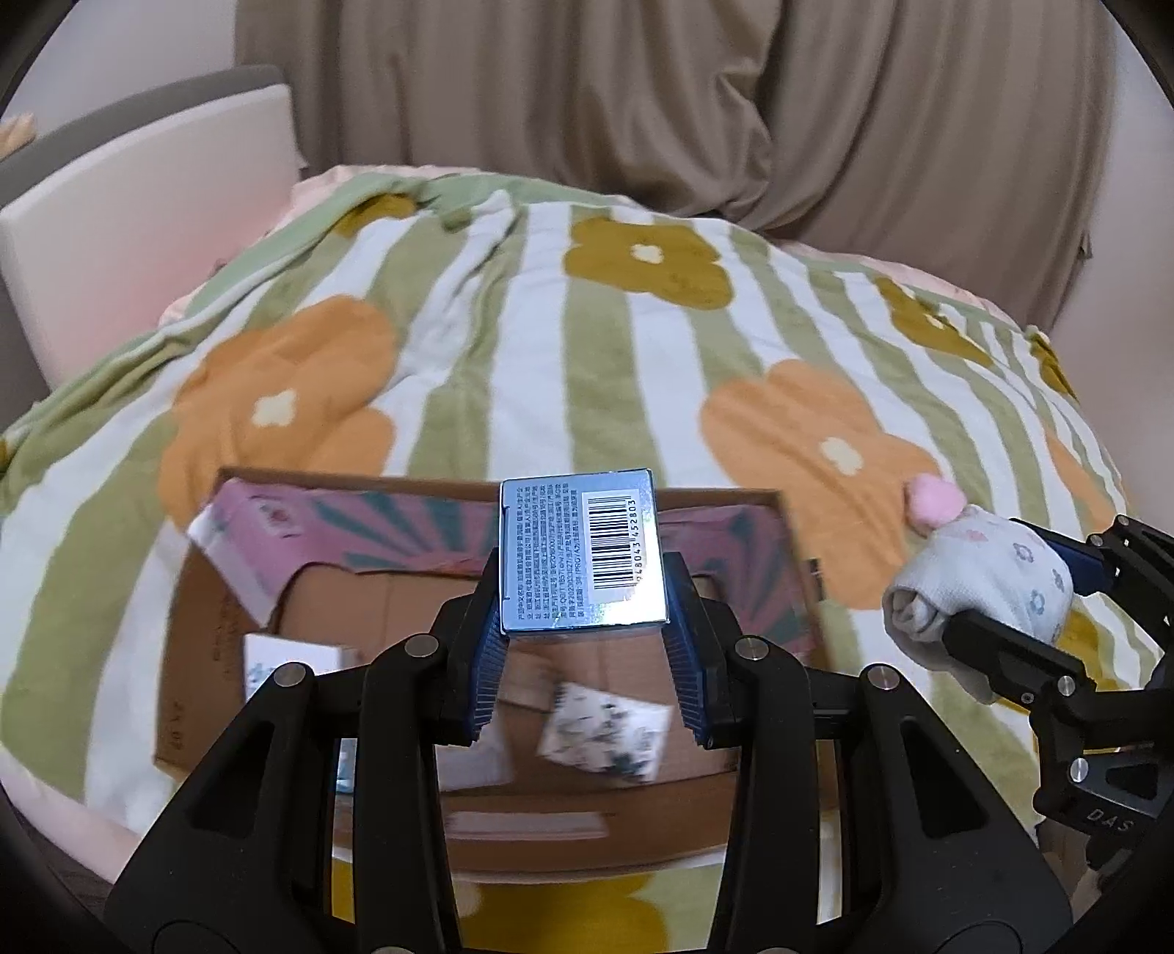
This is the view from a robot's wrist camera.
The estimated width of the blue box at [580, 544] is 36 mm.
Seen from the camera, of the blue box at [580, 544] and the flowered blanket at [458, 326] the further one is the flowered blanket.
